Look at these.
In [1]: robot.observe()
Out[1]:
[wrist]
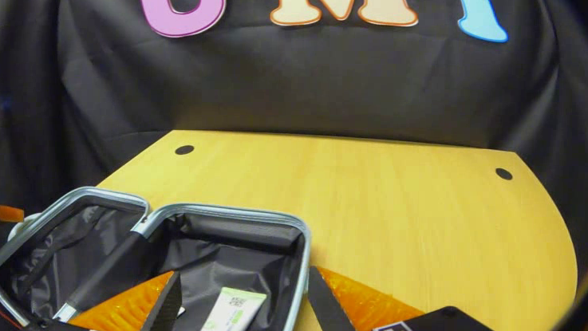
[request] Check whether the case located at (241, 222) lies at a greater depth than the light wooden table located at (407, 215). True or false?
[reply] False
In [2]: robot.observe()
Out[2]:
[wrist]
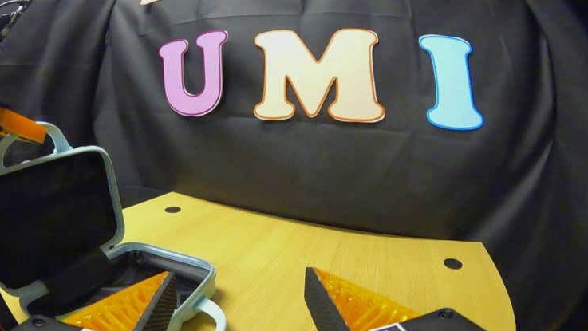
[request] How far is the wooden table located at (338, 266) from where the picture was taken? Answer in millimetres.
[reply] 543 millimeters
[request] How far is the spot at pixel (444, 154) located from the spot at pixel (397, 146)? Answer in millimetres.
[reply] 150 millimeters
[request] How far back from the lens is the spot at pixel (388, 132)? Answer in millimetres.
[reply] 669 millimeters
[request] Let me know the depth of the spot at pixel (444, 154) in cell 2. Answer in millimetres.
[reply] 639 millimeters
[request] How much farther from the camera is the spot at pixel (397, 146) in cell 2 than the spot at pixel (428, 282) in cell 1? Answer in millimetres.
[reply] 362 millimeters
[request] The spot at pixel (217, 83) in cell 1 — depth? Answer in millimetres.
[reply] 643 millimeters
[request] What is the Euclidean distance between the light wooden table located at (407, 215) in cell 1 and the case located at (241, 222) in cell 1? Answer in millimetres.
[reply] 310 millimeters
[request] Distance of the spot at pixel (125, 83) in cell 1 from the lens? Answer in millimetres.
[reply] 639 millimeters
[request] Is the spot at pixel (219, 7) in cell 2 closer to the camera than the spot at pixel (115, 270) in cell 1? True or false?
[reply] False
